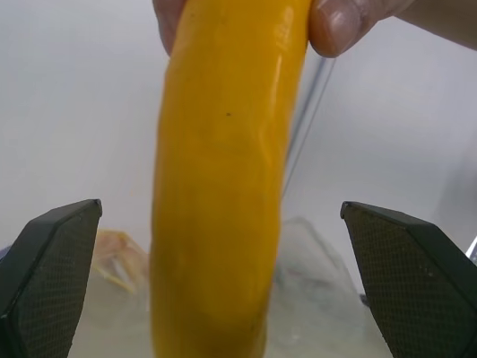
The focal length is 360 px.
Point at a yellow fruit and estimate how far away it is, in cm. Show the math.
Pixel: (221, 192)
Edges: (155, 169), (282, 187)
Size in pixels = √((282 - 155)² + (187 - 169)²) = 128 px
Physical size ≈ 3.3 cm
Distance = focal length · physical size / size in pixels = 360 · 3.3 / 128 = 9.3 cm
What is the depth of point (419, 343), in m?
0.071
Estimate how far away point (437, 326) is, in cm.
6.6
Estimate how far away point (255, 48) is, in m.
0.087
